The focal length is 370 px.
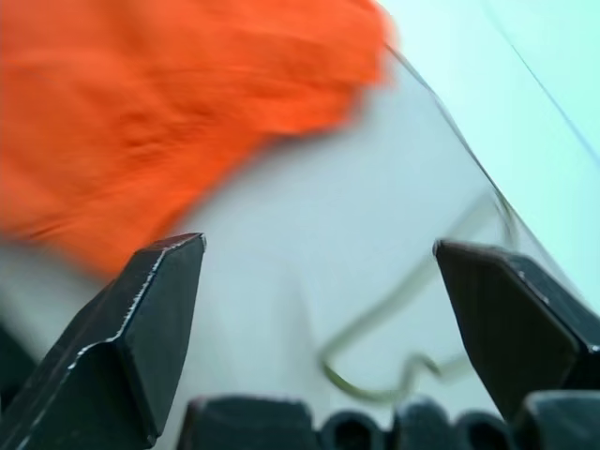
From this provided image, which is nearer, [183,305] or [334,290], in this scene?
[183,305]

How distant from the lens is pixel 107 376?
0.058 metres

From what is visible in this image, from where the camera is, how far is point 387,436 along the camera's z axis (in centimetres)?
6.1

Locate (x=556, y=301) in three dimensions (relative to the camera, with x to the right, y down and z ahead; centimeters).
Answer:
(4.6, 1.4, 6.4)

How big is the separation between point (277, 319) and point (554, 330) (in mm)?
134

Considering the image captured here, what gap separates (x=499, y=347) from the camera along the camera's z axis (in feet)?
0.242

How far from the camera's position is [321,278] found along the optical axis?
20.4 cm

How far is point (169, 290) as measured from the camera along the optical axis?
0.243 ft

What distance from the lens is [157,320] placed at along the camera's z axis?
67 mm

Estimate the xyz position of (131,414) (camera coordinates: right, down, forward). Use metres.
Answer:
(-0.028, 0.033, 0.063)

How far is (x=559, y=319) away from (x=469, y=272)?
0.025 metres

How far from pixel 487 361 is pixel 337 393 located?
11.9cm

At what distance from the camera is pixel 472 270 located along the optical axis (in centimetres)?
8.3

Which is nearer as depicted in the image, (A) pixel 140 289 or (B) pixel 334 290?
(A) pixel 140 289

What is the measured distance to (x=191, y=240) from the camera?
0.306 ft

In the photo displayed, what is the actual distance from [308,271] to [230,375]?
6.9 centimetres

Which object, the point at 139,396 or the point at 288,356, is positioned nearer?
the point at 139,396
